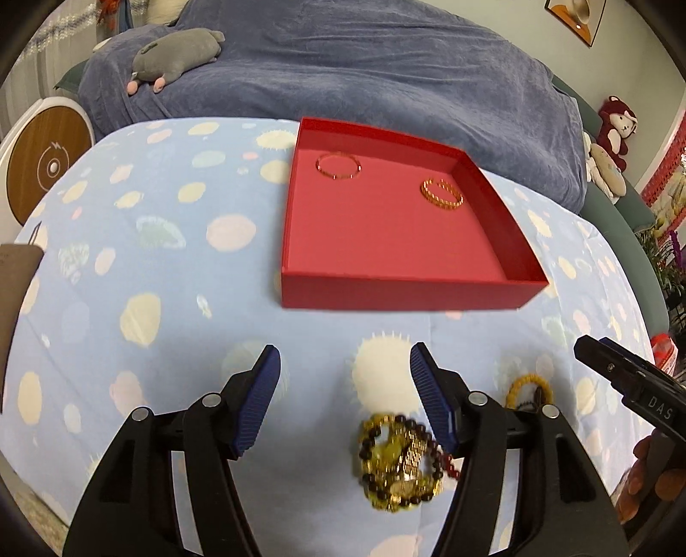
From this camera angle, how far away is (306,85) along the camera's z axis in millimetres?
661

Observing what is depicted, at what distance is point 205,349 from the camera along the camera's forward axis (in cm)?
16.0

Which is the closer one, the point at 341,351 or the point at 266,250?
the point at 341,351

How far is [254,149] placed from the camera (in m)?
0.309

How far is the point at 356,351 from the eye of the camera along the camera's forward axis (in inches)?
7.23

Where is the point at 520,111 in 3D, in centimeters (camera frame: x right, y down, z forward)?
(85.8, -81.5, 87.1)

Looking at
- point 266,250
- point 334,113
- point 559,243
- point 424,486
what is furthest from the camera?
point 334,113

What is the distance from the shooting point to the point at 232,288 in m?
0.191

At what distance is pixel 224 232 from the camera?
221 mm

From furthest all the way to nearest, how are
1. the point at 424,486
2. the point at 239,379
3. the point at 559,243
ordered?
the point at 559,243, the point at 424,486, the point at 239,379

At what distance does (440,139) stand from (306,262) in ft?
2.532

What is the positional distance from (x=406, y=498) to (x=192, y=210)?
30.3 centimetres

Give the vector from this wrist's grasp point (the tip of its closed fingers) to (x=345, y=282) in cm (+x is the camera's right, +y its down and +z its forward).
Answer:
(0.2, -3.2, 3.3)

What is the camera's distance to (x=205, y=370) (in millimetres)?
152

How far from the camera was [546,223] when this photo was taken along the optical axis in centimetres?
37.5

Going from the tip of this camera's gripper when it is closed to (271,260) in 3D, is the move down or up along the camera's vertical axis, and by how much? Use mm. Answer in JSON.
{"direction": "up", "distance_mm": 50}

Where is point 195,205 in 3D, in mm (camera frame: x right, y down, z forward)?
(-152, -75, 234)

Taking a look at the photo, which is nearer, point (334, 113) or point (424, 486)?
point (424, 486)

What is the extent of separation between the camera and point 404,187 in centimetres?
31.4

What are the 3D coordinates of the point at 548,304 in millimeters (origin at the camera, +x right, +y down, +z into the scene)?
(253, 32, 254)

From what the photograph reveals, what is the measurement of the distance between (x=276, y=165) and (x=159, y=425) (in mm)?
299

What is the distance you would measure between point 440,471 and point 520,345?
0.492 feet

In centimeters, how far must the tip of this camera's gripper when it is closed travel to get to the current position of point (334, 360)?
5.2

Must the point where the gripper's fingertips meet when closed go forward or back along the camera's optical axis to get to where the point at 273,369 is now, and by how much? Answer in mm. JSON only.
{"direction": "back", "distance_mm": 24}

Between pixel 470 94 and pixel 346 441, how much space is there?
4.212ft

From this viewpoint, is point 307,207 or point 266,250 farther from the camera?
point 307,207

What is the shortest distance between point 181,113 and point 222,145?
0.600m
